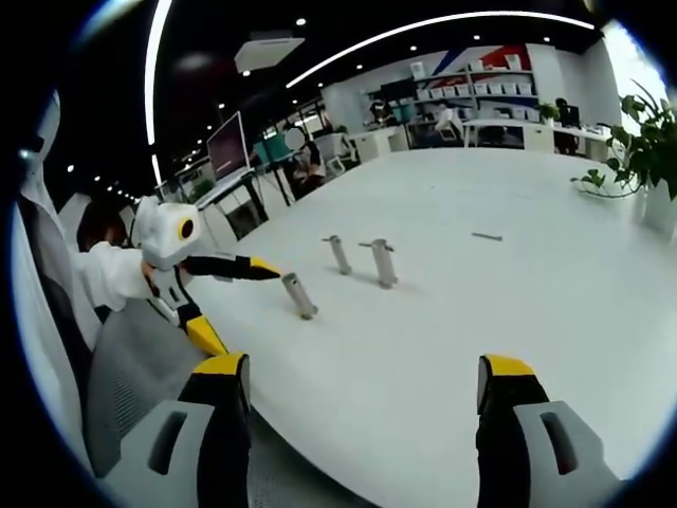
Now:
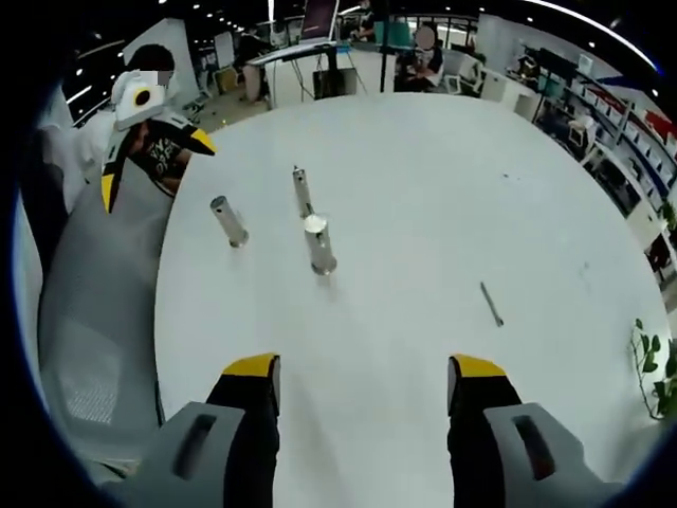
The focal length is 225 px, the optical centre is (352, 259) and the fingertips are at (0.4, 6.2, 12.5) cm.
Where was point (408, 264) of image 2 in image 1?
[430, 252]
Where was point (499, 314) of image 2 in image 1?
[496, 236]
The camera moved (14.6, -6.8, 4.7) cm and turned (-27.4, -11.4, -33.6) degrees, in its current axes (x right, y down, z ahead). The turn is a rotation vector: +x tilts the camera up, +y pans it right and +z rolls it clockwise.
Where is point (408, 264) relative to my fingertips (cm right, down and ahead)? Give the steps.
Match in image 1: (430, 252)
Lens distortion: small
Corrected for the turn = (430, 252) rotated by (27.4, 11.4, 33.6) degrees = (515, 206)
Shift in x = 515 − 408 = 107 px
Pixels from centre = 515 − 352 = 163 px
Depth = (focal length × move right − pixels from centre × move ahead) ÷ shift = (225 × 14.6 − 163 × 4.7) ÷ 107 = (3285 − 766.1) ÷ 107 = 2518.9 ÷ 107 = 23.5 cm
Right of the camera ≈ 6.0 cm
Down from the camera ≈ 0.5 cm
From the fingertips = (right, down, depth) − fingertips = (6.0, 0.5, 23.5) − (0.4, 6.2, 12.5) = (5.6, -5.7, 11.0) cm
Between the fingers? no
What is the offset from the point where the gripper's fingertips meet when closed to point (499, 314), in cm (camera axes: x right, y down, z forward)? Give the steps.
Match in image 1: (496, 236)
Lens distortion: too large to triangulate
Estimated depth ≈ 19.2 cm
Right of the camera ≈ 15.2 cm
Down from the camera ≈ 5.7 cm
From the fingertips = (right, down, depth) − fingertips = (15.2, 5.7, 19.2) − (0.4, 6.2, 12.5) = (14.8, -0.5, 6.7) cm
Between the fingers? no
